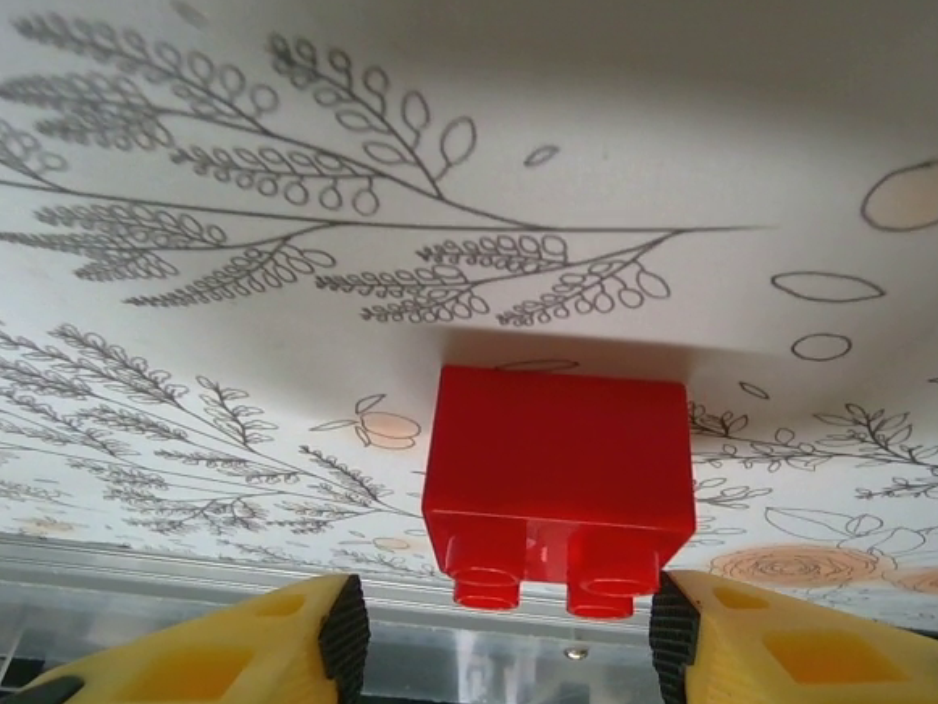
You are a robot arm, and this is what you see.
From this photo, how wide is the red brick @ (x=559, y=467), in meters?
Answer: 0.032 m
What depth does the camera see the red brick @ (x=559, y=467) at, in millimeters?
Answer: 76 mm
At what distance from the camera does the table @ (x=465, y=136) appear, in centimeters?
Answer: 5.0 cm
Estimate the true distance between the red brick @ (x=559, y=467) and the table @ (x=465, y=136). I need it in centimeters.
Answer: 4.1 cm
